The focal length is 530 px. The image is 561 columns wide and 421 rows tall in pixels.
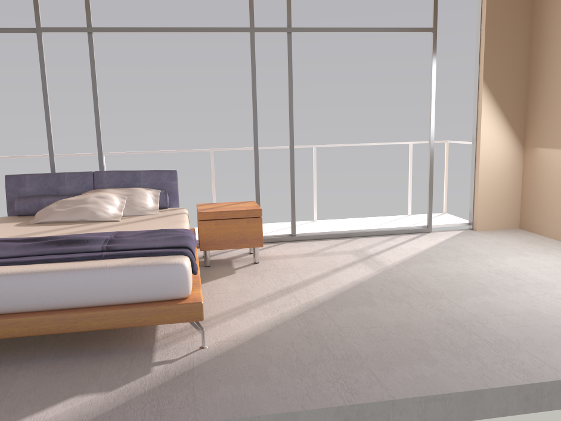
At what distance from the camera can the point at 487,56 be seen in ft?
20.4

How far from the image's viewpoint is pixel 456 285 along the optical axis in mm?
4492

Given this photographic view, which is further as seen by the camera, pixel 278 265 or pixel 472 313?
pixel 278 265

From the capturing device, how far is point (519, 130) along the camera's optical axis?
6.45 meters

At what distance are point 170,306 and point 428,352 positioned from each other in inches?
63.4

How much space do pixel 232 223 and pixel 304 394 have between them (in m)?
2.62

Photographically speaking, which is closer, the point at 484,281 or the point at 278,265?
the point at 484,281

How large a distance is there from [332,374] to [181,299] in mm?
1066

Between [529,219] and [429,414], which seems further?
[529,219]

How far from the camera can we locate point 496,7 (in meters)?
6.15

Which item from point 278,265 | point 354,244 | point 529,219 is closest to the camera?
point 278,265

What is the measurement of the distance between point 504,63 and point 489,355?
4.29 m

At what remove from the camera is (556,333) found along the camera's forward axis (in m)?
3.46

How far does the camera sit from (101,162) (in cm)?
577

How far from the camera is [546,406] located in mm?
2865

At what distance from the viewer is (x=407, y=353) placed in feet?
10.5

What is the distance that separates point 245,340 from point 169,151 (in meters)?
3.71

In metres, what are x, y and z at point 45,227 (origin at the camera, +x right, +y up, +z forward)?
(-2.02, -0.15, 4.51)

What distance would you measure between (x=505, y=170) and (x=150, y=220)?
14.2ft

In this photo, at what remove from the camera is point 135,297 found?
10.7ft

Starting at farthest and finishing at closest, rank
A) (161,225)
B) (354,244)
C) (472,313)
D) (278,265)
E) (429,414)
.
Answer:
1. (354,244)
2. (278,265)
3. (161,225)
4. (472,313)
5. (429,414)

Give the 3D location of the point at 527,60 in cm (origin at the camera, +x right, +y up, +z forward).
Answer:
(293, 178, 632)

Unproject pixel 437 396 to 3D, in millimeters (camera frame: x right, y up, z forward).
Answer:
(810, -960, 2731)
